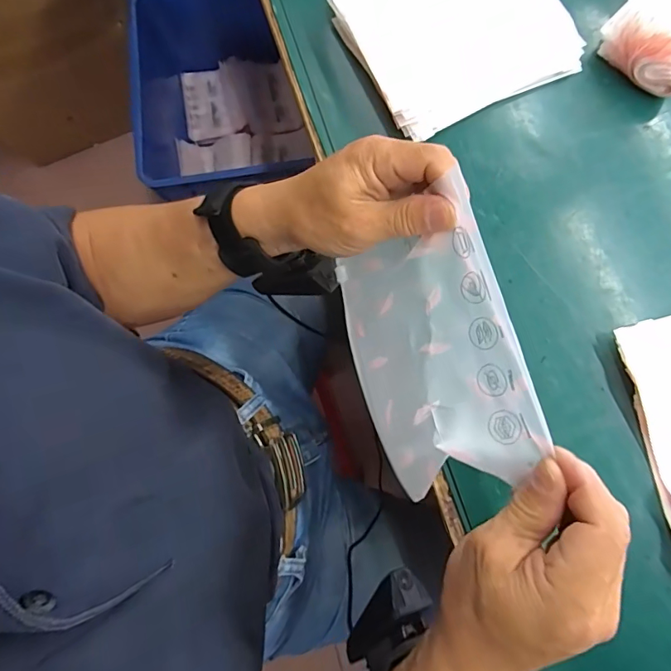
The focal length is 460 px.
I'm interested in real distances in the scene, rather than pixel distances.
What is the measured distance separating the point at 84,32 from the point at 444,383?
1067 millimetres

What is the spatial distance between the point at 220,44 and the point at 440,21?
928 millimetres

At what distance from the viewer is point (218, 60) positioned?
1173 mm

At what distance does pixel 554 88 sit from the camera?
15.63 inches

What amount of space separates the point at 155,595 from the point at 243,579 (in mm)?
113

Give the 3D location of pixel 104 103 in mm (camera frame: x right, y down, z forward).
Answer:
(-564, -582, 1155)

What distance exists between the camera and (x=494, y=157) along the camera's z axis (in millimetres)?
393

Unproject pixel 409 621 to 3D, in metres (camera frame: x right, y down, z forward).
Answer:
(0.051, 0.185, 0.320)

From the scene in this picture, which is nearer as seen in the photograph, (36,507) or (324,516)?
(36,507)

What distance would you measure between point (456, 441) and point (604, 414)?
179mm

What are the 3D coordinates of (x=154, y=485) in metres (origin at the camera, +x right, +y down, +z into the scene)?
(-0.094, 0.078, 0.268)

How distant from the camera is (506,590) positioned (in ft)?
0.74

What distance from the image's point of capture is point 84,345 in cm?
29.1

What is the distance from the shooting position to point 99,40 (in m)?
0.96

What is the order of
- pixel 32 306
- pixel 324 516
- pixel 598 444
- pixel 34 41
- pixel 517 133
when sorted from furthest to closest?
1. pixel 34 41
2. pixel 324 516
3. pixel 517 133
4. pixel 598 444
5. pixel 32 306

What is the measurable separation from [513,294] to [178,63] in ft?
3.83

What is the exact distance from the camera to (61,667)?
0.20 m

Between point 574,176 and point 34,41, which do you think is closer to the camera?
point 574,176

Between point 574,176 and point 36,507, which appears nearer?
point 36,507

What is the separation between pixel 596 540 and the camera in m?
0.21

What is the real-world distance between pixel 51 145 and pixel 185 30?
47.3cm

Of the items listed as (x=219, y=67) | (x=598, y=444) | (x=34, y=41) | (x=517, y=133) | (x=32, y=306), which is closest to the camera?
(x=32, y=306)

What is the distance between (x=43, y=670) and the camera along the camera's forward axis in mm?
193
